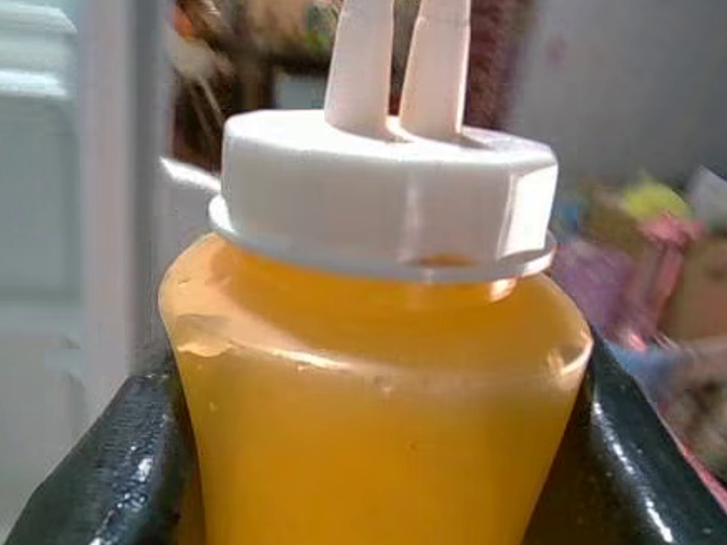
**Can you tell me which is farther away, pixel 671,261 or the yellow squeeze bottle at pixel 368,471?**
pixel 671,261

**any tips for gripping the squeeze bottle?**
Grip the sides gently and keep it upright, since squeezing hard could push the contents out of the top.

**I want to know how far pixel 403,313 is from the camera. [mm] Digits only.**
64

**Pixel 671,261 is how far from the yellow squeeze bottle at pixel 368,471 (mm)? Digits only.**
1259

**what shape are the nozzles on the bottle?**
They're tapered spouts that get narrower toward the top.

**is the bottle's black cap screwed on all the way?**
The cap is white, not black, and it looks seated on the bottle, though I can't tell how tight it is.

